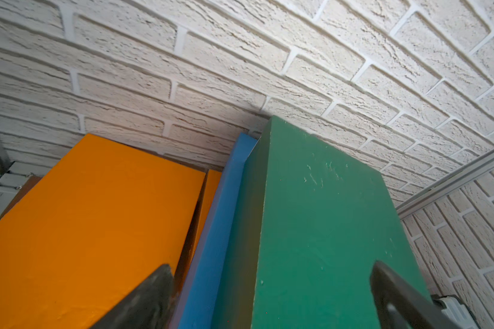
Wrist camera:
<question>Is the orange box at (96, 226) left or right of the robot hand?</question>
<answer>Left</answer>
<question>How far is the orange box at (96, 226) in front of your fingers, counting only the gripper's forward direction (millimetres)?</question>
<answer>186 millimetres</answer>
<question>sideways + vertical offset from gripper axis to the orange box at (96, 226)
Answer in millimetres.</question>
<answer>292 millimetres to the left, 161 millimetres down</answer>
